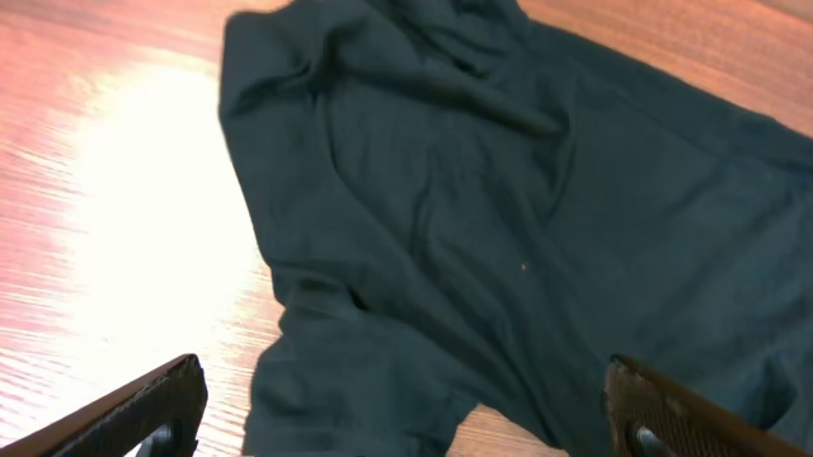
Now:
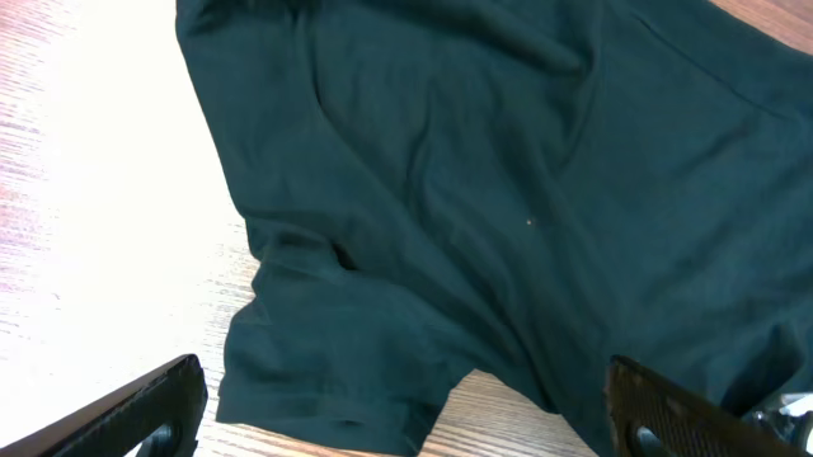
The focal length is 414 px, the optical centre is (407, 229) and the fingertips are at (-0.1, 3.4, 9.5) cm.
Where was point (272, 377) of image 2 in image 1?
[293, 412]
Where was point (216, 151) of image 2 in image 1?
[247, 212]
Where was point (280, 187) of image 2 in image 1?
[301, 240]
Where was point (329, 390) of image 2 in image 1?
[345, 424]
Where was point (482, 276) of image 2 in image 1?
[481, 316]
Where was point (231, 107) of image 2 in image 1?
[261, 174]
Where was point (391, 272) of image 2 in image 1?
[400, 312]
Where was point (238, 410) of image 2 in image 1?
[261, 445]
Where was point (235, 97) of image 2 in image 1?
[265, 165]
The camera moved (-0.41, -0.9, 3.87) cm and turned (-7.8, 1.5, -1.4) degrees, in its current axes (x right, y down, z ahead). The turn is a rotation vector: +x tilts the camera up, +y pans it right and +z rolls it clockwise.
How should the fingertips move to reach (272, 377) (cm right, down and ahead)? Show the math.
Match in image 1: (293, 412)
Lens distortion: small
Without the rotation = (293, 412) rotated by (7.8, -1.5, 1.4) degrees = (283, 346)
Parallax in y = 346 − 377 = -31 px
Pixels from centre = 346 − 229 = 117 px
Depth = (focal length × move down − pixels from centre × move ahead) / parallax = (414 × (-0.9) − 117 × 3.87) / (-31) = (-372.6 − 452.79) / (-31) = -825.39 / (-31) = 26.6 cm
Right of the camera = (x − centre x) × depth / focal length = (272 − 407) × 26.6 / 414 = -8.7 cm
Down from the camera = (y − centre y) × depth / focal length = (377 − 229) × 26.6 / 414 = 9.5 cm
Offset = (right, down, depth) − fingertips = (-8.7, 9.5, 26.6) − (-0.1, 3.4, 9.5) = (-8.6, 6.1, 17.1) cm
Between the fingers? no
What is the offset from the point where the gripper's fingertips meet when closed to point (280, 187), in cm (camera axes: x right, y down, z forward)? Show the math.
Match in image 1: (301, 240)
Lens distortion: small
Without the rotation = (301, 240) rotated by (7.8, -1.5, 1.4) degrees = (289, 181)
Parallax in x = 289 − 280 = 9 px, too small to triangulate
Depth by eye ≈ 27.7 cm
Right of the camera = (x − centre x) × depth / focal length = (280 − 407) × 27.7 / 414 = -8.5 cm
Down from the camera = (y − centre y) × depth / focal length = (187 − 229) × 27.7 / 414 = -2.8 cm
Offset = (right, down, depth) − fingertips = (-8.5, -2.8, 27.7) − (-0.1, 3.4, 9.5) = (-8.4, -6.2, 18.2) cm
Between the fingers? no
